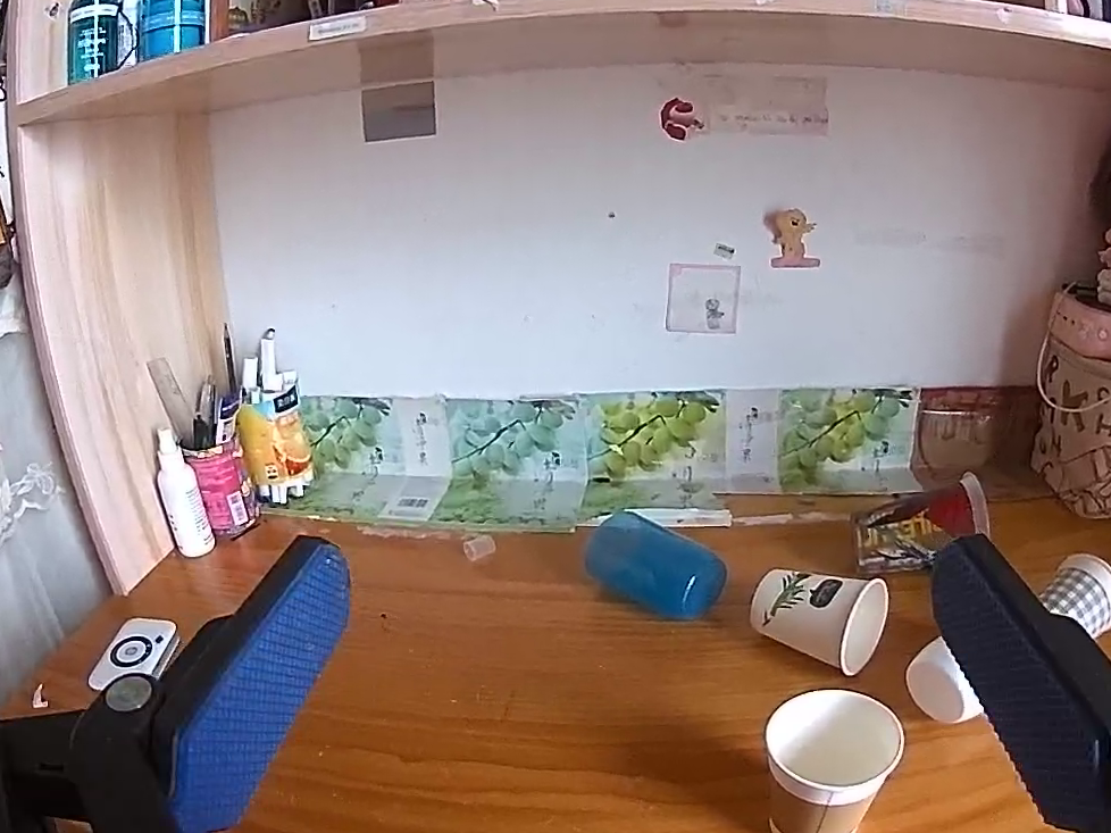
<question>What's the physical length of the blue cup at 634,557? [centimeters] Round it. Leave out the unit.</question>
<answer>11</answer>
<question>Looking at this photo, what's the depth of the leaf-print cup at 830,619? [centimeters] Round it. Leave out the unit.</question>
<answer>44</answer>
<question>From the brown-banded paper cup at 830,742, how far is the leaf-print cup at 830,619? [centimeters] Round it. Leave out the unit.</question>
<answer>11</answer>
